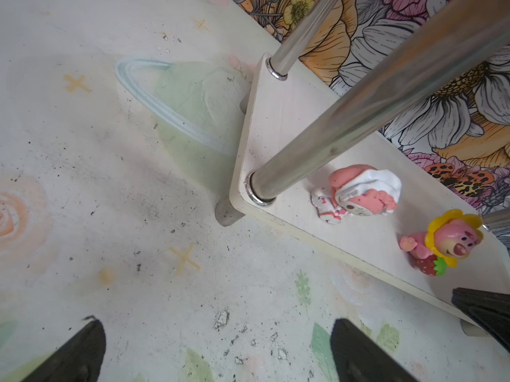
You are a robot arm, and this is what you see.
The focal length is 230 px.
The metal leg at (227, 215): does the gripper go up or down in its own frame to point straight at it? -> Down
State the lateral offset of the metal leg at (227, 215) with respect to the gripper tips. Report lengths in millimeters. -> Right 9 mm
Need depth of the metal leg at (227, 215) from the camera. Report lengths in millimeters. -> Approx. 228 mm
